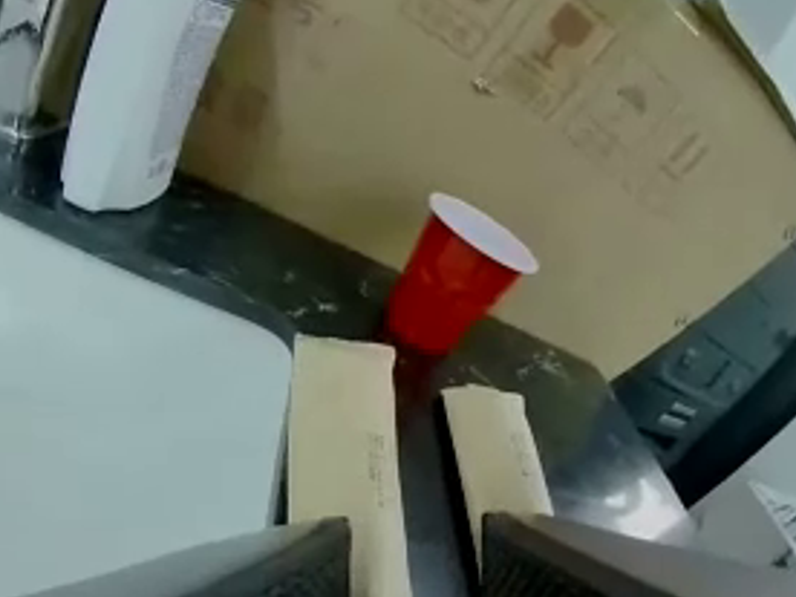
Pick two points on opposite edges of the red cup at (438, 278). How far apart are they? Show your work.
Real size ≈ 5.5 cm
Endpoints: (405, 263), (494, 303)
Size in pixels = sqrt((494 - 405)^2 + (303 - 263)^2) = 98 px
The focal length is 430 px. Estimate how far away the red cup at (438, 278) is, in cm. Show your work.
Distance = focal length * real size / size in pixels = 430 * 5.5 / 98 = 24.1 cm
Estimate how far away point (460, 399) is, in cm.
21.1
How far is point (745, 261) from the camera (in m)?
0.324
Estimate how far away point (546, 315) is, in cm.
36.1
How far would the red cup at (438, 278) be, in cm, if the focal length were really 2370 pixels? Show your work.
Distance = focal length * real size / size in pixels = 2370 * 5.5 / 98 = 133.0 cm
